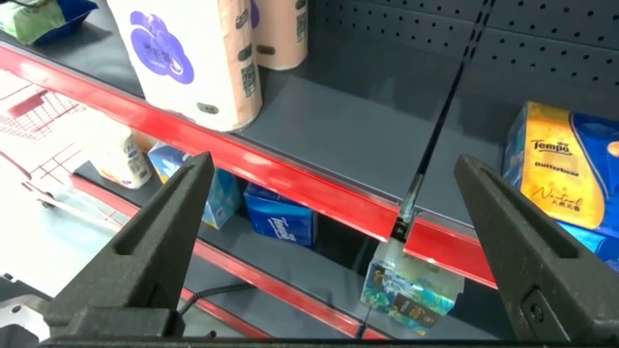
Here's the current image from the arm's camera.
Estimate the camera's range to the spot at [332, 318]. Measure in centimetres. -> 65.8cm
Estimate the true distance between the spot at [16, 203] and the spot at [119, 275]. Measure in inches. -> 67.7in
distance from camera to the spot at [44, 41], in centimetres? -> 52.1cm
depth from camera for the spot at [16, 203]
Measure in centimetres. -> 131.4cm
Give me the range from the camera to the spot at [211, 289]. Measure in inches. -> 42.4in
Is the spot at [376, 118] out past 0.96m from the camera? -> no
